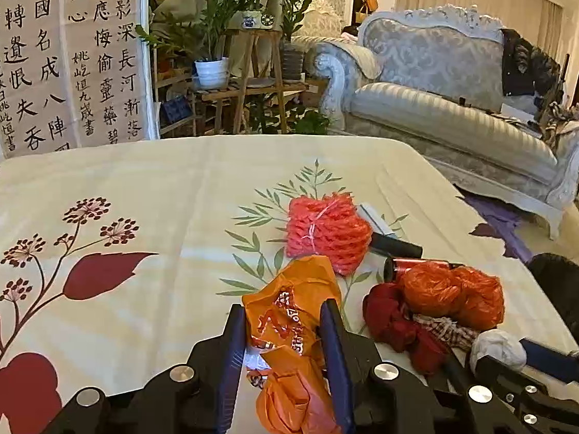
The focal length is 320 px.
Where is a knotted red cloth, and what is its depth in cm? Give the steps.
Pixel: (325, 227)
Edge pixels: (287, 233), (371, 235)
Size in pixels = √((371 − 287)² + (235 − 233)²) = 84 px
True size ≈ 6.4 cm
Distance from the camera = focal length × true size / size in pixels = 320 × 6.4 / 84 = 24.4 cm
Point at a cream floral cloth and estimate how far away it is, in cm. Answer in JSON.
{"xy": [76, 269], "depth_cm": 22.8}
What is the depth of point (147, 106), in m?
1.09
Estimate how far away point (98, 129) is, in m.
0.94
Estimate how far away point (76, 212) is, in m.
0.29
